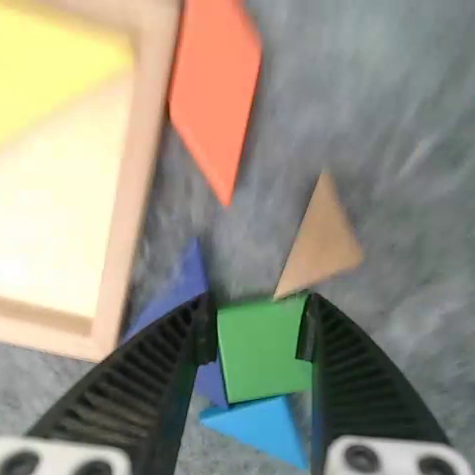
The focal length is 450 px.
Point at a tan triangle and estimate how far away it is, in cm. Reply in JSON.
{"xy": [323, 242], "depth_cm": 15.7}
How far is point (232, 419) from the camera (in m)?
0.167
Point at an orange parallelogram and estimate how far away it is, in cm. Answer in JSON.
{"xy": [214, 94], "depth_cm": 14.2}
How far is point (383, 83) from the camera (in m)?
0.149
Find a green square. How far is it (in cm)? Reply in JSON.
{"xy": [261, 348], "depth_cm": 16.4}
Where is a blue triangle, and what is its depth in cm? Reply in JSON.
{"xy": [261, 428], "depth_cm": 16.8}
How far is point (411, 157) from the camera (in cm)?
15.5
